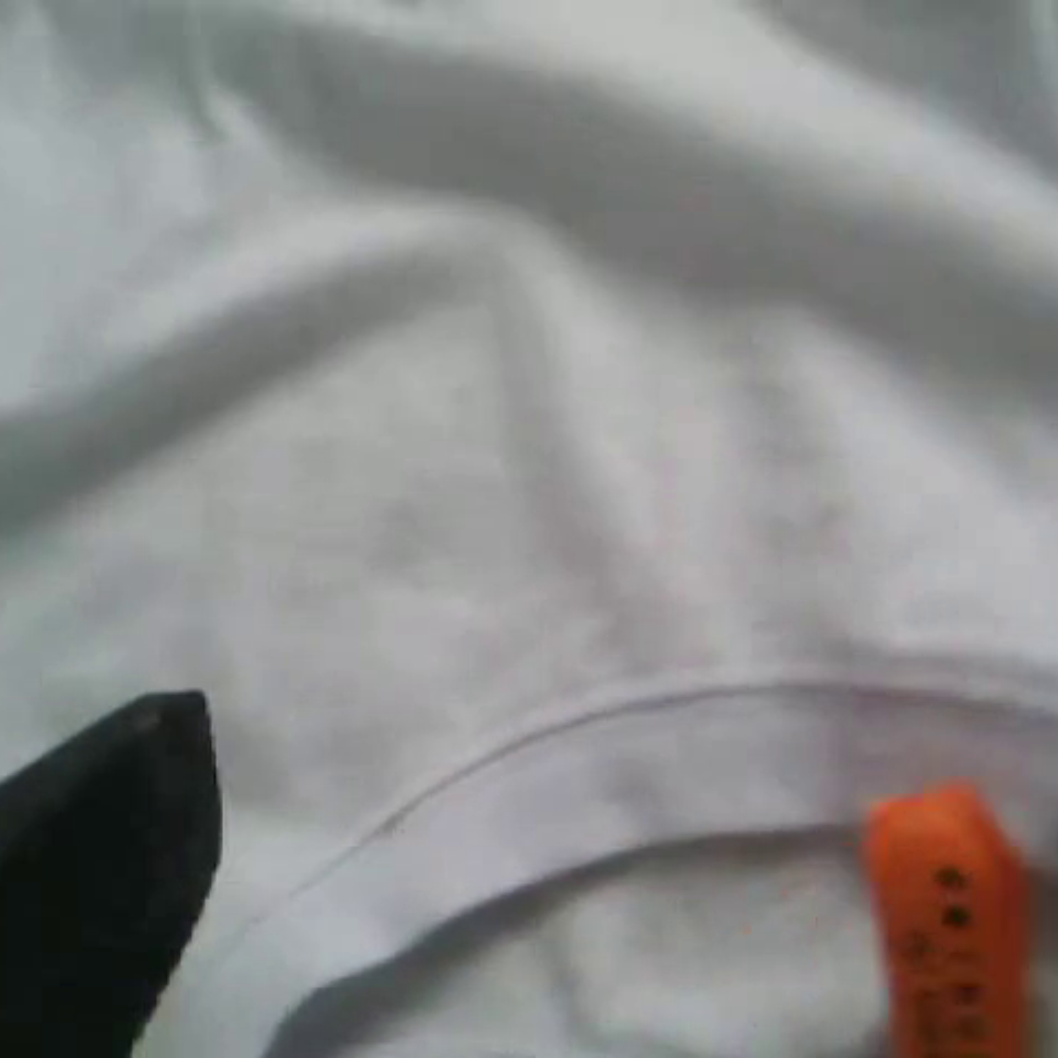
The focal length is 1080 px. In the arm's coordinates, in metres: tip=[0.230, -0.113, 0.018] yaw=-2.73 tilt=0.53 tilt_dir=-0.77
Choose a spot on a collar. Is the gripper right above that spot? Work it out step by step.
Collar: at (664, 730)
Spot straight below the gripper: (705, 735)
Offset right in the image ~ -0.006 m
Offset up in the image ~ 0.001 m
Image right, in the arm's axes = (cos(yaw), sin(yaw)) = (cos(-2.73), sin(-2.73)) = (-0.916, -0.400)
Image up, in the arm's axes = (-sin(yaw), cos(yaw)) = (0.400, -0.916)
Move = offset right * image right + offset up * image up = -0.006 * (-0.916, -0.400) + 0.001 * (0.400, -0.916) = (0.006, 0.001) m
Goal = tip + move = (0.230, -0.113) + (0.006, 0.001) = (0.236, -0.112) m
Distance to move = sqrt(0.006**2 + 0.001**2) = 0.006 m
Lined up (within 0.02 m)? 0.006 < 0.02, so yes
